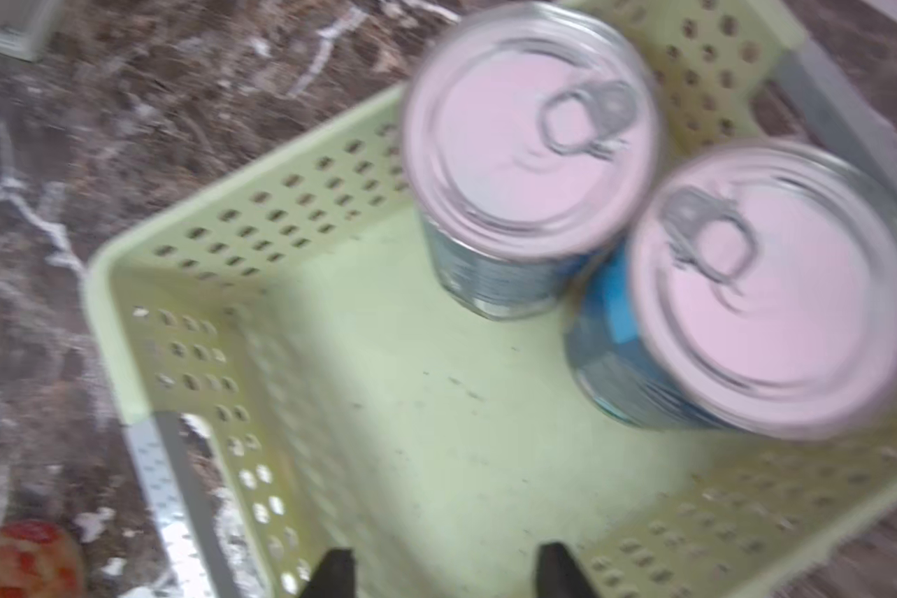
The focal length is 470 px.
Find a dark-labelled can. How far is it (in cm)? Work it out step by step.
Position in the image: (531, 115)
Edge pixels: (413, 190), (660, 117)
Size in pixels = √((660 - 413)² + (190 - 117)²) = 258 px
Actual size ≈ 8.3 cm
Distance from the camera = focal length × actual size / size in pixels = 470 × 8.3 / 258 = 15.1 cm
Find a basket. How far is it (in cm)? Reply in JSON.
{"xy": [400, 423], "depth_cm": 24.7}
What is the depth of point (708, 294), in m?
0.147
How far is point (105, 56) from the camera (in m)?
0.302
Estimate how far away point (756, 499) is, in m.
0.190
